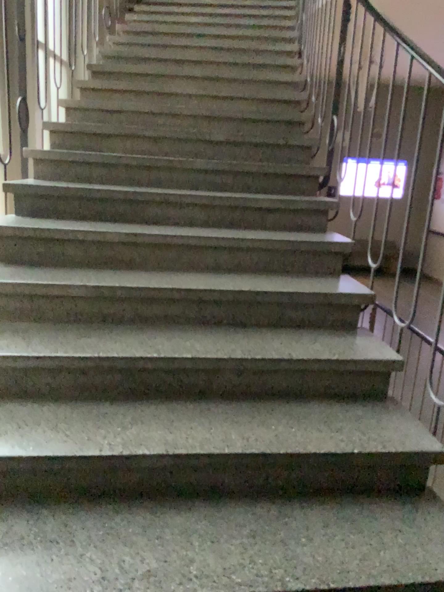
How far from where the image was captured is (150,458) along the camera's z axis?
134 centimetres

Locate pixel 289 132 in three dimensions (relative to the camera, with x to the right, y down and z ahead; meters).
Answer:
(0.42, -0.98, 3.01)

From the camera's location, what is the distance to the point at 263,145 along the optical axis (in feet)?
9.42

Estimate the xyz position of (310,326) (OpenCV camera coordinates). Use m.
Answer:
(0.36, 0.15, 1.94)

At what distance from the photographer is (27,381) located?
5.16 feet

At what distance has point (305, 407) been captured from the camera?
1646 mm

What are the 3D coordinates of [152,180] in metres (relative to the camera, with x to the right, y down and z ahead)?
(-0.36, -0.58, 2.56)

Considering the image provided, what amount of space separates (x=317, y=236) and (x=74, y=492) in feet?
4.86

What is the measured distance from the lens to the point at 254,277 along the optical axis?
2115 millimetres

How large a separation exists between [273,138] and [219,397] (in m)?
1.84

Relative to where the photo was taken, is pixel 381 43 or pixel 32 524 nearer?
pixel 32 524

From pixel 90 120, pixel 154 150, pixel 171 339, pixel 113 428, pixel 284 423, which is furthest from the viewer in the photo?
pixel 90 120

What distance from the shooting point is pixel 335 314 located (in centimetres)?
195

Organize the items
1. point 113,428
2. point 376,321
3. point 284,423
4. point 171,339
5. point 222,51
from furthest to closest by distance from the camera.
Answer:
point 222,51 → point 376,321 → point 171,339 → point 284,423 → point 113,428

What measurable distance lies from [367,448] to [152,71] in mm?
3220

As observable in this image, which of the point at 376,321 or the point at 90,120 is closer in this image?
the point at 376,321

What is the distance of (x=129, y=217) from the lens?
2.31m

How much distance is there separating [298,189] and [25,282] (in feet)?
5.01

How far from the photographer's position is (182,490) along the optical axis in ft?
4.51

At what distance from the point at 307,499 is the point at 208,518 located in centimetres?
30

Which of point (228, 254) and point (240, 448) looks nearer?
point (240, 448)

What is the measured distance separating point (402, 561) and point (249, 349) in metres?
0.75

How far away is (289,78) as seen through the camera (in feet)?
12.0
